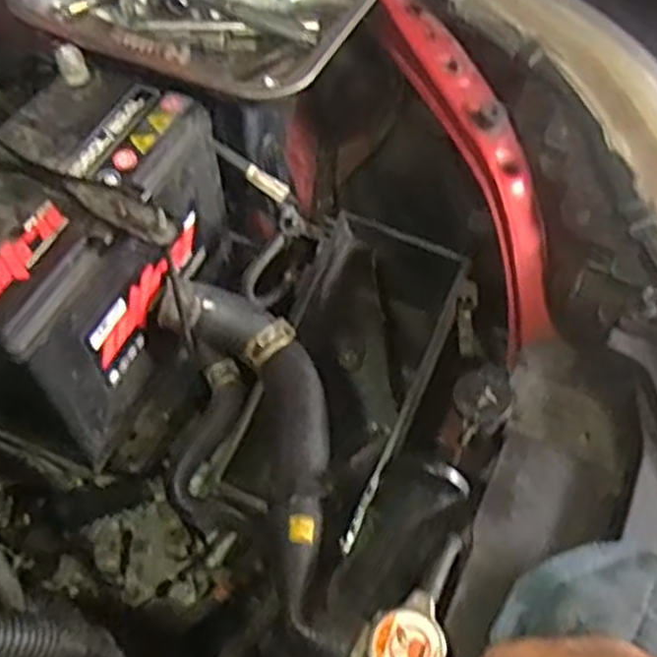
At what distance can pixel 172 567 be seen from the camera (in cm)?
73.0

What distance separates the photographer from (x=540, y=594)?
17.71 inches

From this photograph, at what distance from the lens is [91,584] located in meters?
0.76

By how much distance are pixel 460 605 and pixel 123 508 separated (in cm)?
42.0

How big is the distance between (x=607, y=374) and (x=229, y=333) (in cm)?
29.0

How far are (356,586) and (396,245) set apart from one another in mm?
283

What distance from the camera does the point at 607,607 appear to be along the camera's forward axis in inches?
17.35

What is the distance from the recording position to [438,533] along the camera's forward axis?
0.52 meters

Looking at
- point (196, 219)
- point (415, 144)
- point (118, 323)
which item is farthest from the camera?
point (415, 144)

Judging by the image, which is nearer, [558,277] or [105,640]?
[105,640]

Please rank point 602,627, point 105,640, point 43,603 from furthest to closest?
point 43,603
point 105,640
point 602,627

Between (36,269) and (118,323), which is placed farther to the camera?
(118,323)

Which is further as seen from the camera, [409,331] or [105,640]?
[409,331]

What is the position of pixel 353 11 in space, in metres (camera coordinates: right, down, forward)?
(0.020, -0.249, 0.599)

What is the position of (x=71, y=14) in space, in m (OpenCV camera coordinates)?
(-0.208, -0.255, 0.628)

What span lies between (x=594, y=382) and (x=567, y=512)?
0.366 ft

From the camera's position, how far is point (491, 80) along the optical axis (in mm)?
642

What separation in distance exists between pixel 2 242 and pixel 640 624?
1.473 feet

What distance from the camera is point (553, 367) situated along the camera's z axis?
1.838 ft

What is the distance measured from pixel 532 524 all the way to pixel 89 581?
456 mm

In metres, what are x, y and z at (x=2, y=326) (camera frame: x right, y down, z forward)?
(-0.196, -0.002, 0.477)

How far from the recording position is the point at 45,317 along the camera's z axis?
49.2 centimetres

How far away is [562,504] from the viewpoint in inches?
19.72
